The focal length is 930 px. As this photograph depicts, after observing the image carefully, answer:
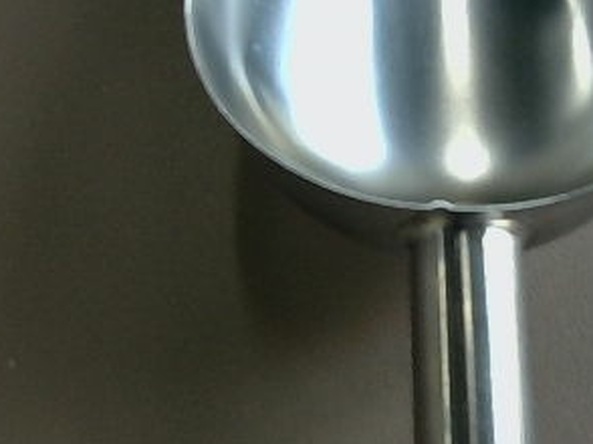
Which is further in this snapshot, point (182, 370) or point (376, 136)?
point (182, 370)

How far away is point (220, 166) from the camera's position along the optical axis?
20.8 centimetres

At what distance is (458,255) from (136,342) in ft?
0.333

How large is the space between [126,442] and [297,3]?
0.313 feet

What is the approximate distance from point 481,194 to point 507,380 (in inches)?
2.08

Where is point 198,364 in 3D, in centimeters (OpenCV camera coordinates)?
(-2.0, 2.9, 19.8)

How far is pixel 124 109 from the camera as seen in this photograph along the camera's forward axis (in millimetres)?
215

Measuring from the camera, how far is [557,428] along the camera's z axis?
7.29 inches

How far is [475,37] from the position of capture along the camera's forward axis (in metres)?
0.171

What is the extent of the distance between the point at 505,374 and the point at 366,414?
0.081m

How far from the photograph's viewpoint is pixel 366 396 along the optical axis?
7.55 inches

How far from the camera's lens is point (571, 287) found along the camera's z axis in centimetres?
19.2

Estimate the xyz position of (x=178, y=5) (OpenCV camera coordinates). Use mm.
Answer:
(-27, -51, 220)

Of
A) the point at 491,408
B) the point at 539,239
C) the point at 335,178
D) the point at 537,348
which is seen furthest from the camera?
the point at 537,348

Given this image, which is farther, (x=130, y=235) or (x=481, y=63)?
(x=130, y=235)

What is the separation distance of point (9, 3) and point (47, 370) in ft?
0.285

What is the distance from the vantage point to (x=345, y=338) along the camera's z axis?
195 millimetres

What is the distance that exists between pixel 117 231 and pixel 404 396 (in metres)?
0.071

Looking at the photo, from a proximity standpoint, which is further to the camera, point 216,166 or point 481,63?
point 216,166

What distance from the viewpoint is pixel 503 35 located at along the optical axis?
0.559ft

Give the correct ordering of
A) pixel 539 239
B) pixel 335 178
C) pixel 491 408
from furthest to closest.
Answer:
pixel 335 178 > pixel 539 239 > pixel 491 408

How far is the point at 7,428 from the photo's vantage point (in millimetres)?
200

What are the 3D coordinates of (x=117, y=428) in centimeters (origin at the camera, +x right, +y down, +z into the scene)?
(-3.6, 4.2, 19.7)
